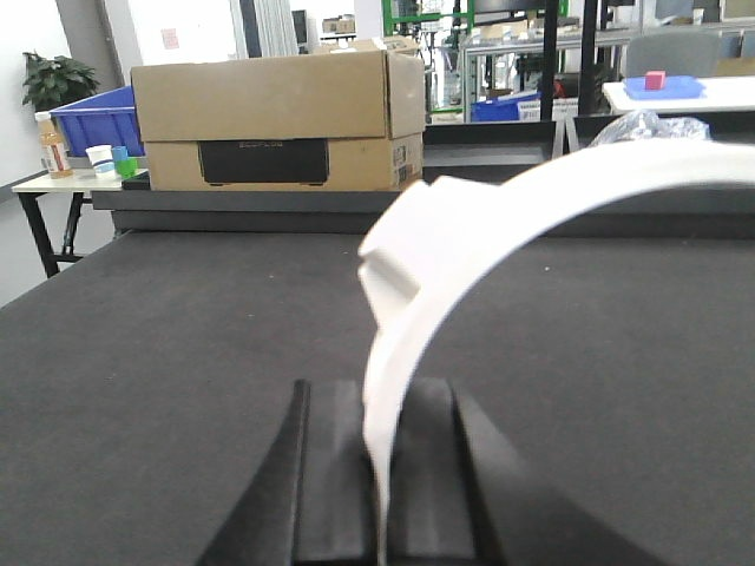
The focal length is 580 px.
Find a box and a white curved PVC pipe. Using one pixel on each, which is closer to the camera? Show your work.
Box: at (313, 123), depth ≈ 94.8 cm
White curved PVC pipe: at (452, 229), depth ≈ 9.8 cm
Compare the depths: 9.8 < 94.8
Answer: white curved PVC pipe
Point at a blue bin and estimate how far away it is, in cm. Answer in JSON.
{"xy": [103, 118], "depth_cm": 164.3}
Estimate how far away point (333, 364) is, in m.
0.646
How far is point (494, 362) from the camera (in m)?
0.622
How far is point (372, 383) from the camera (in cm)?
9.1
